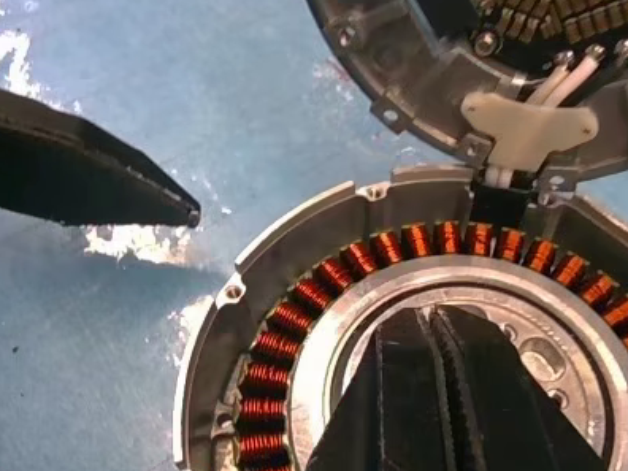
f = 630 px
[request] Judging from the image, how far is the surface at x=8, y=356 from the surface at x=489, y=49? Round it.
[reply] 5 inches
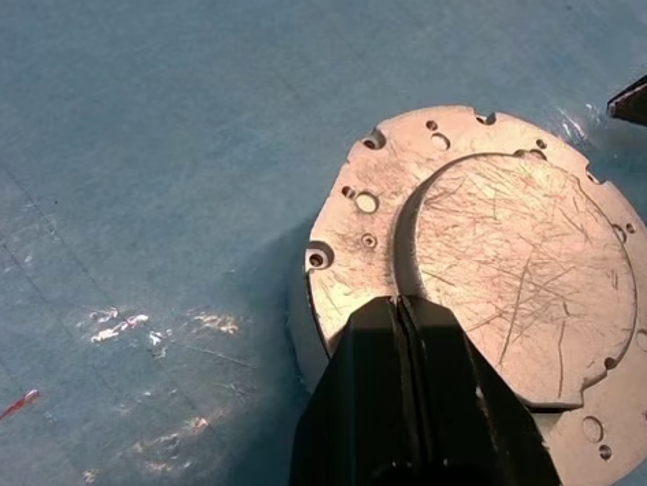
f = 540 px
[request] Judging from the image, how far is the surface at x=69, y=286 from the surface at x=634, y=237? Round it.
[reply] 6 inches
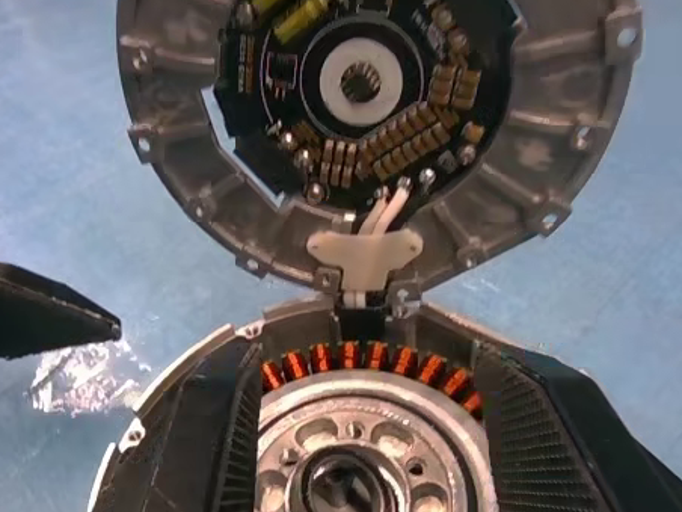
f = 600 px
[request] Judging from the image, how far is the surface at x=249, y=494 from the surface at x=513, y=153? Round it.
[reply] 3 inches
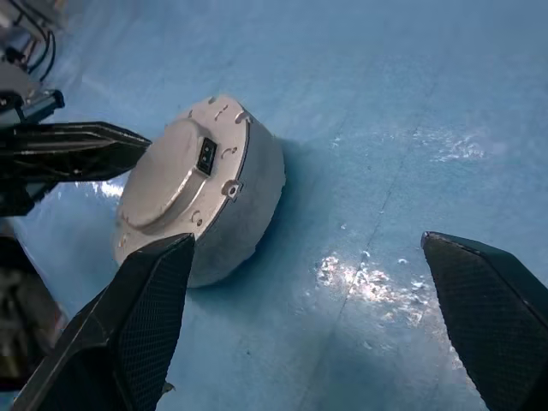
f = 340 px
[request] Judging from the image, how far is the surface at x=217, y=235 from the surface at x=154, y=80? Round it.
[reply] 10 inches
